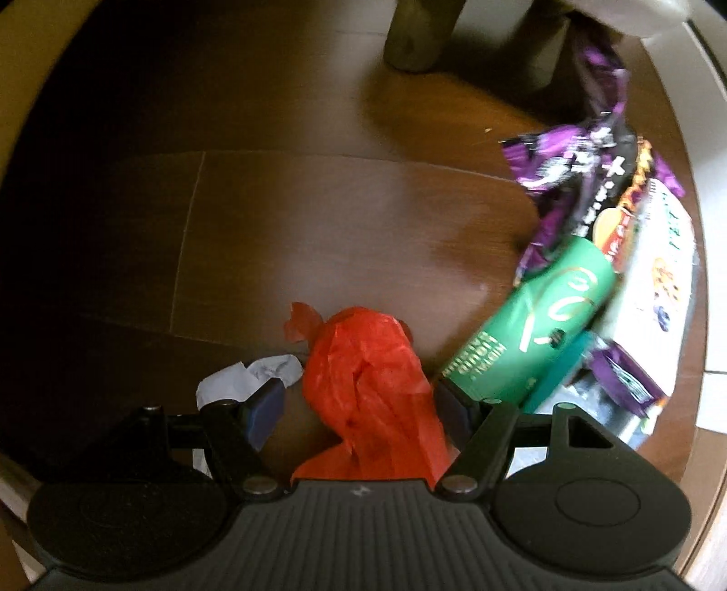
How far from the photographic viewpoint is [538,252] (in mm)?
179

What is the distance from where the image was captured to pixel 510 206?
0.222 m

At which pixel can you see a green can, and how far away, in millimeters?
(531, 331), 166 millimeters

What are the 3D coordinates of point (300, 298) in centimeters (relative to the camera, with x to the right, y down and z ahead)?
(-3.9, -0.3, 21.7)

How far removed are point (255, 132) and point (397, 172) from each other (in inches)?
4.31

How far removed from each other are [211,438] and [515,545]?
2.89 inches

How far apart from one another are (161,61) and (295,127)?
18.3cm

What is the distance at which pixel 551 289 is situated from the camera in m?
0.168

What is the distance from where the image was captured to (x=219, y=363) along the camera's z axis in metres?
0.214

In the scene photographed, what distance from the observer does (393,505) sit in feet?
0.180

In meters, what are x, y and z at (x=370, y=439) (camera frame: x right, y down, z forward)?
(0.004, 0.058, 0.139)

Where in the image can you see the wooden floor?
(317, 227)

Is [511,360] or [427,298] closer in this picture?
[511,360]

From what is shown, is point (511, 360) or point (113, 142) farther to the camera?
point (113, 142)

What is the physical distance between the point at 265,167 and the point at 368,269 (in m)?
0.103

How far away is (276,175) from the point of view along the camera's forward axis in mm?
221

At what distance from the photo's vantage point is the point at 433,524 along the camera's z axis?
0.049m

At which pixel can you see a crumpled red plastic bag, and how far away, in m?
(368, 387), 0.139 m

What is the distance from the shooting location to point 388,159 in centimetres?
22.3

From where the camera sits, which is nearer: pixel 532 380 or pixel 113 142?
pixel 532 380
